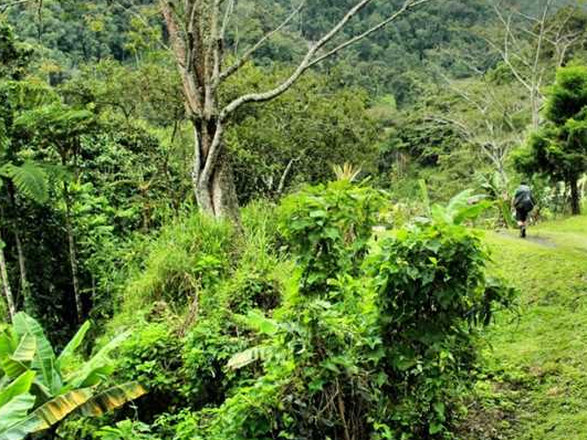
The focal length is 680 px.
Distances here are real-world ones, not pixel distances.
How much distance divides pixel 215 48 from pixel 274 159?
10096 mm

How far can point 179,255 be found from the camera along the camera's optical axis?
38.1 feet

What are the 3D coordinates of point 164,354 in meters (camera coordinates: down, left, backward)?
(1.68, 1.61, -8.60)

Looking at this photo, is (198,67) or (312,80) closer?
(198,67)

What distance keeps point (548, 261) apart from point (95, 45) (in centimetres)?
3539

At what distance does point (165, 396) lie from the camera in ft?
28.3

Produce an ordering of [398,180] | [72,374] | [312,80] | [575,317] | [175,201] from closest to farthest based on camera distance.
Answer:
1. [72,374]
2. [575,317]
3. [175,201]
4. [312,80]
5. [398,180]

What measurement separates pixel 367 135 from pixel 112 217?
497 inches

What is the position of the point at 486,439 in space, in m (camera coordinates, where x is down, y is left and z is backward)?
(2.14, -1.89, -6.48)

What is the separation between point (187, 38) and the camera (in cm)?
1322

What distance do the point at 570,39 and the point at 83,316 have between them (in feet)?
102

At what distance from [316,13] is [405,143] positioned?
422 inches

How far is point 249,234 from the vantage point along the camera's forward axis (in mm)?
12791

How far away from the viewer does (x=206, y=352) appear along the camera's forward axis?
817cm

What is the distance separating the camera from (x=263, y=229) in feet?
42.6

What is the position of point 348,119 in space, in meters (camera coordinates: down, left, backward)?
(-3.69, -2.05, -24.94)

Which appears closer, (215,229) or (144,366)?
(144,366)

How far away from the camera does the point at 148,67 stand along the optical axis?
2187cm

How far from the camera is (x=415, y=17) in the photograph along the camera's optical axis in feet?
181

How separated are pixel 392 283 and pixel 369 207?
4.46 feet

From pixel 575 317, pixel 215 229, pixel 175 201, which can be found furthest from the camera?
pixel 175 201

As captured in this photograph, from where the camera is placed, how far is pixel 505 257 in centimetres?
1354

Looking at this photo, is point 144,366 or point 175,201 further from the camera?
point 175,201
